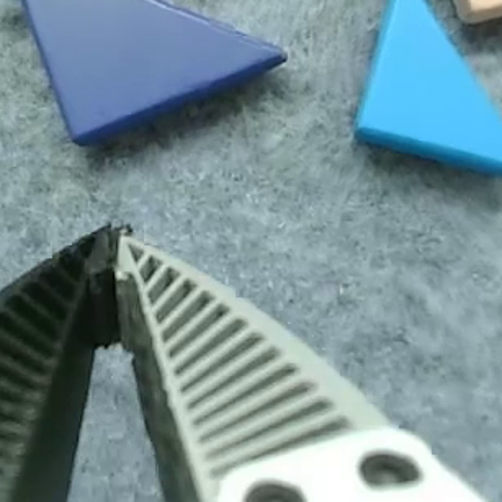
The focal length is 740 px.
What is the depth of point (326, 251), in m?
0.15
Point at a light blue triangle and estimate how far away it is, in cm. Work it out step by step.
Location: (424, 107)
Edges: (364, 142), (470, 71)
Size in the image = sqrt((470 - 364)^2 + (142 - 71)^2) = 128 px
True size: about 2.4 cm
Depth = focal length * true size / size in the image = 740 * 2.4 / 128 = 13.9 cm
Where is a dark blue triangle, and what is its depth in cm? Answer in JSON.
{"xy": [126, 54], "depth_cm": 15.0}
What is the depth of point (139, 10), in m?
0.15
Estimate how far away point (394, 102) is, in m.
0.14
